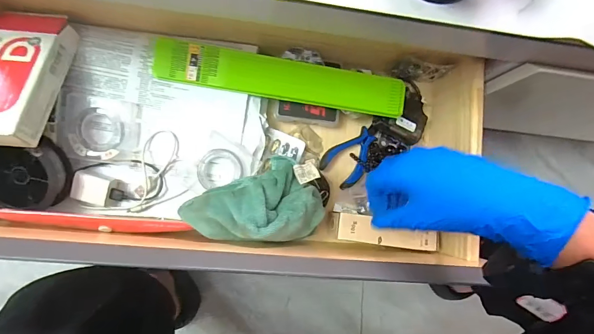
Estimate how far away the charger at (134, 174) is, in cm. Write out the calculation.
Edge pixels: (70, 197), (179, 144)
Actual span ≈ 14.3 cm
Apparent span = √((179 − 70)² + (197 − 144)²) = 121 px
Focal length ≈ 330 px
Depth = focal length × actual span ÷ apparent span = 330 × 14.3 ÷ 121 = 39.0 cm
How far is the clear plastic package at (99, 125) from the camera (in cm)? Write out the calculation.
Edge pixels: (58, 125), (141, 125)
Actual span ≈ 9.6 cm
Apparent span = 141 − 58 = 83 px
Depth = focal length × actual span ÷ apparent span = 330 × 9.6 ÷ 83 = 38.2 cm
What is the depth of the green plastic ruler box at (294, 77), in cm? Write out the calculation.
Edge pixels: (154, 57), (404, 99)
Actual span ≈ 30.8 cm
Apparent span = √((404 − 154)² + (99 − 57)²) = 254 px
Depth = focal length × actual span ÷ apparent span = 330 × 30.8 ÷ 254 = 40.0 cm
